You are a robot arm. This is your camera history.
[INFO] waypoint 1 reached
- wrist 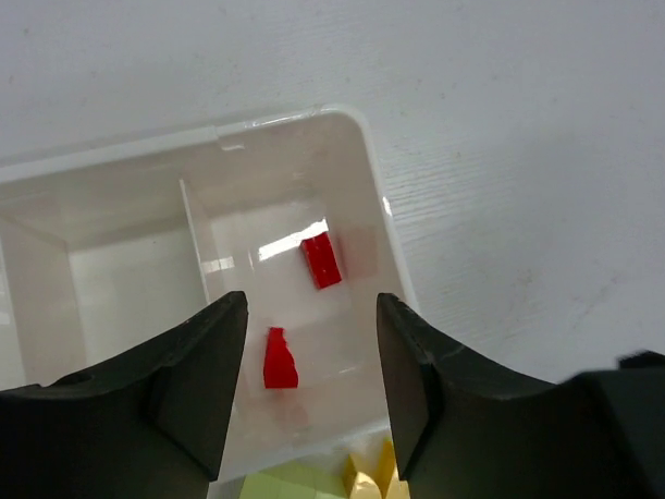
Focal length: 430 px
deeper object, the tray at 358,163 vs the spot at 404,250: the spot at 404,250
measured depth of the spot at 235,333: 0.13 meters
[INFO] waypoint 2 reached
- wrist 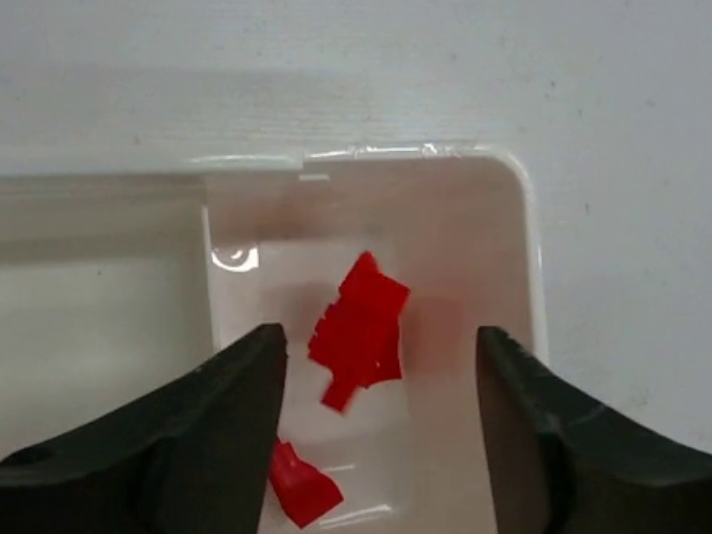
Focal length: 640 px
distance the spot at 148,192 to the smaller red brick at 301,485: 0.12 meters
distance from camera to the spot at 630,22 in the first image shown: 0.33 meters
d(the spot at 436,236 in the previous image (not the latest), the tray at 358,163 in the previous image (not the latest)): 0.11 meters
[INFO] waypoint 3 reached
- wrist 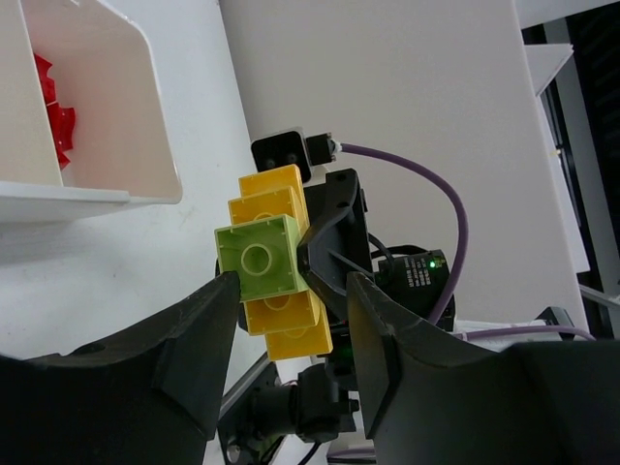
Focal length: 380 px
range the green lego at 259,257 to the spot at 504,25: 0.74 meters
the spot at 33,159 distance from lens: 0.22 meters
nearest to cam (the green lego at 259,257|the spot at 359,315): the spot at 359,315
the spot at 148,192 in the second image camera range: 0.17 meters
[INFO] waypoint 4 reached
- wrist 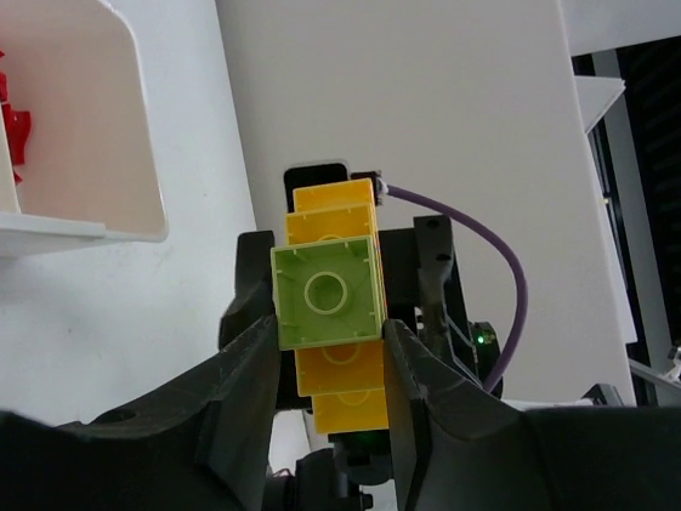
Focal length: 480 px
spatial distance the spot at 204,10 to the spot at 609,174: 2.97 meters
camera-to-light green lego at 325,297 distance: 0.15 meters
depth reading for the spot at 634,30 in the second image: 0.30 meters
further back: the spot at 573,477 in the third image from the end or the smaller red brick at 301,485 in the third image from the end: the smaller red brick at 301,485 in the third image from the end
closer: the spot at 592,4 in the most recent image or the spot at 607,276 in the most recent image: the spot at 607,276 in the most recent image
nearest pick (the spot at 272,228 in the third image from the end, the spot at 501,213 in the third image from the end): the spot at 501,213 in the third image from the end
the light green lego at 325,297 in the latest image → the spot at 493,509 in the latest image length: 0.11 meters
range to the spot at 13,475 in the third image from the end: 0.07 meters
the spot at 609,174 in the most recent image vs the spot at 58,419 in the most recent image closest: the spot at 58,419 in the most recent image
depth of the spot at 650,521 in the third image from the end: 0.05 meters
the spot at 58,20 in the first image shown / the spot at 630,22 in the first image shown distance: 0.41 meters
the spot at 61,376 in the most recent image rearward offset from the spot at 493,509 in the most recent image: 0.26 meters
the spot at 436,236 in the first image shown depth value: 0.28 meters
